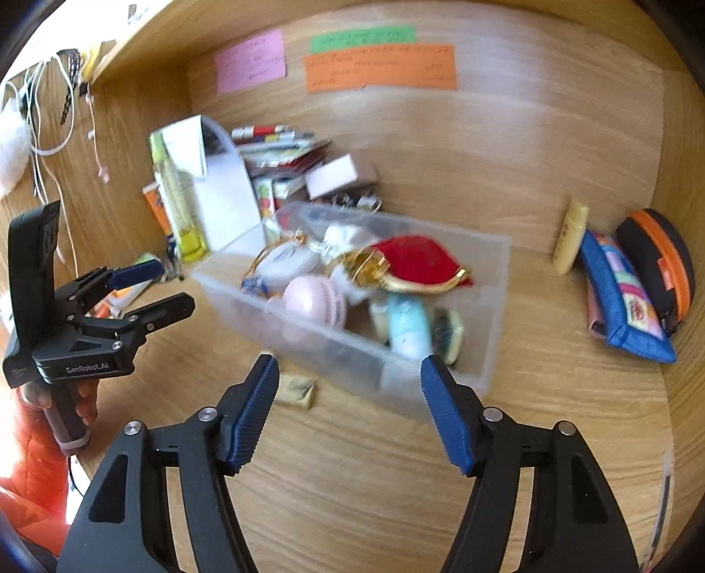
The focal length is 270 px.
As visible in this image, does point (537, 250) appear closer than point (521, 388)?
No

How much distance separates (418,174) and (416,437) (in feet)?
1.04

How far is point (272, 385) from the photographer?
10.2cm

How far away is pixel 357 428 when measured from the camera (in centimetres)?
18.2

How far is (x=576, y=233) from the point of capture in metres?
0.24

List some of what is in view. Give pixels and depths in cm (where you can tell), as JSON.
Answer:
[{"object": "pale blue tube", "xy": [409, 326], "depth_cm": 16.8}, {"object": "blue patterned pouch", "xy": [625, 303]}, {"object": "pink round case", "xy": [315, 303], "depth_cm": 20.0}, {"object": "cream tube", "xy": [570, 235], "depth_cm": 24.8}, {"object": "orange zip", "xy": [661, 264]}, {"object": "gold clasp", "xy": [365, 267], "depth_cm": 17.0}]

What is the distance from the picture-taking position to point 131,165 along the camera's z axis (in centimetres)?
30.8

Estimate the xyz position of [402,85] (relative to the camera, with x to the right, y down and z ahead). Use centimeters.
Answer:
(6.9, -26.1, 26.6)

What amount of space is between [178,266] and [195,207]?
0.10m

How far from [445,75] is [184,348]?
43.8 cm

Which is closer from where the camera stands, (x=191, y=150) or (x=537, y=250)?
(x=191, y=150)

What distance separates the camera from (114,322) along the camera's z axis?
0.13m

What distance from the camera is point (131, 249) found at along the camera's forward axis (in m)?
0.35

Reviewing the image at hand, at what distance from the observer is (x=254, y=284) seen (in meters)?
0.26

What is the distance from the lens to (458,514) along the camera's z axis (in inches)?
4.76

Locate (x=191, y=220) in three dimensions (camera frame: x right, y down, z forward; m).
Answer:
(-0.245, -0.113, 0.364)

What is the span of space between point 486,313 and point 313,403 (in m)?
0.18

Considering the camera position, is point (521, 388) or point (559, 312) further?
point (559, 312)
